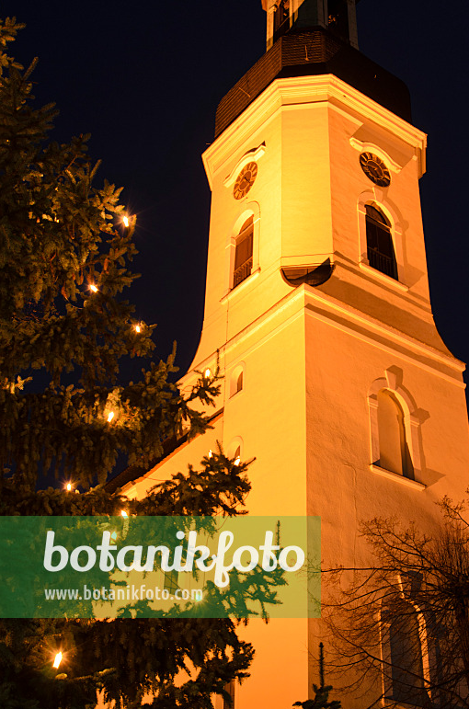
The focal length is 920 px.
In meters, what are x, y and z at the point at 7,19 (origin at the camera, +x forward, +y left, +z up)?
(8.96, 2.18, 3.23)

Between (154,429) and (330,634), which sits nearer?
(154,429)

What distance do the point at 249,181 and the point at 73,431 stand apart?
13892mm

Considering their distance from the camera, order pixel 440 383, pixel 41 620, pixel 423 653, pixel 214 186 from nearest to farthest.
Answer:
1. pixel 41 620
2. pixel 423 653
3. pixel 440 383
4. pixel 214 186

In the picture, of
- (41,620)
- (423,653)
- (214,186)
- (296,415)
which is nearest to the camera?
(41,620)

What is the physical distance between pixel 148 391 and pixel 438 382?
1072cm

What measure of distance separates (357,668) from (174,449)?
24.8 feet

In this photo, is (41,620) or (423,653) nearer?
(41,620)

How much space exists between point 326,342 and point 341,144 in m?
6.15

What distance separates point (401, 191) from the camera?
2113 cm

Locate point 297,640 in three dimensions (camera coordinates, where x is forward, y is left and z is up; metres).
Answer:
(12.63, -0.87, -3.97)

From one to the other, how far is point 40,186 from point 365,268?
34.9ft

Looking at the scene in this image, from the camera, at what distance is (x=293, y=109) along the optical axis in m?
20.8

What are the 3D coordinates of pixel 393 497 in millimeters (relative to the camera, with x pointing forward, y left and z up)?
(15192, -2649, -2381)

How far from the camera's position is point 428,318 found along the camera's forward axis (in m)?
19.2

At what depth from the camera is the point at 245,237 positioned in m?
20.7

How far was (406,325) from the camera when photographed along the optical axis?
1837 cm

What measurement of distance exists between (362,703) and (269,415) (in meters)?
5.05

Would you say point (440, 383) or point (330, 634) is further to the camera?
point (440, 383)

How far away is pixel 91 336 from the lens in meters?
8.25

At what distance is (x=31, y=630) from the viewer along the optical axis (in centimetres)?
670

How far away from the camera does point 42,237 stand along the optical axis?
7835mm

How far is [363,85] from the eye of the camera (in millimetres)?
21662
